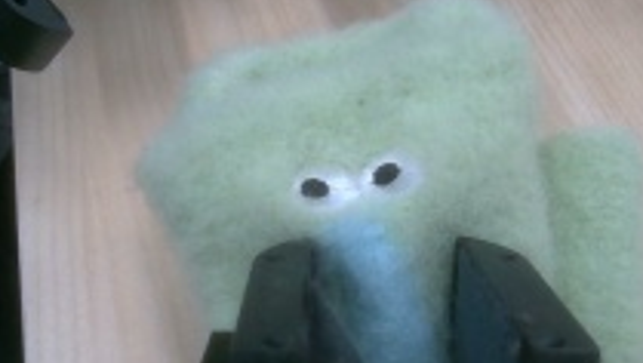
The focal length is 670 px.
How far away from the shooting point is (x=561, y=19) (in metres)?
0.185

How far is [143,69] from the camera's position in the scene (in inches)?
7.69

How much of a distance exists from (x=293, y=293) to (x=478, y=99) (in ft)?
0.145

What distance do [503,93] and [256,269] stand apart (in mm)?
46

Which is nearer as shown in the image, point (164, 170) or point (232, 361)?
point (232, 361)

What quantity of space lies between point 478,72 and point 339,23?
0.314 ft

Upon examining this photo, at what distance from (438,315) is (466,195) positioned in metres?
0.018

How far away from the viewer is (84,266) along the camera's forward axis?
0.162m

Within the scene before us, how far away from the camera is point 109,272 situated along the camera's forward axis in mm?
161

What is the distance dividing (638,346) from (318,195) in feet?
0.248

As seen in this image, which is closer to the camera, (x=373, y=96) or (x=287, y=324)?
(x=287, y=324)

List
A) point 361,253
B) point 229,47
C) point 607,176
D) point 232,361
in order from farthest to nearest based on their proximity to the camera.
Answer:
point 229,47 → point 607,176 → point 361,253 → point 232,361

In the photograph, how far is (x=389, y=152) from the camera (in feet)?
0.330

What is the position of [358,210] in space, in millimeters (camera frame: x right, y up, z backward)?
(5, -4, -98)

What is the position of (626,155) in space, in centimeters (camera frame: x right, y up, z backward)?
(6.5, 0.5, -14.4)

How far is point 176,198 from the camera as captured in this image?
0.105 meters

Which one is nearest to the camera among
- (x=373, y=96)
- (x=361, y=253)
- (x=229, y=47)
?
(x=361, y=253)

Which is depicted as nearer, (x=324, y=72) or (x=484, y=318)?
(x=484, y=318)

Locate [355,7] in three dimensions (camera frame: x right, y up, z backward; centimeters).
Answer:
(1.0, 4.9, -19.7)

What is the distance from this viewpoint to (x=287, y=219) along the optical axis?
99 mm

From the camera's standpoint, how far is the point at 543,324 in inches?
3.00

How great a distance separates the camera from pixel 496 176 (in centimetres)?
10.0
